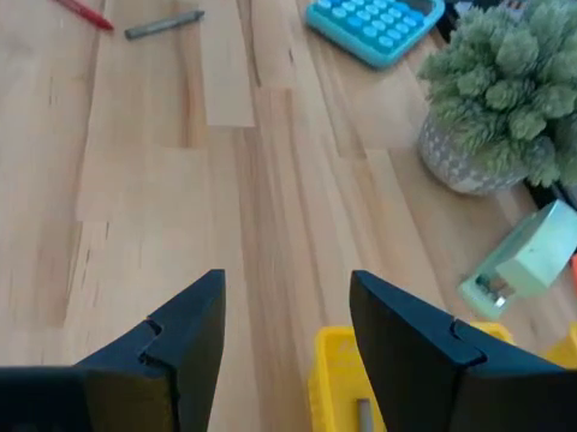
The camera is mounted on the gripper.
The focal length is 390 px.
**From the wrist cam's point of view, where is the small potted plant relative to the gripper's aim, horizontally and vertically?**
Shift 6.6 in to the right and 2.1 in up.

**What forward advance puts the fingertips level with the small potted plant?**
6.8 in or so.

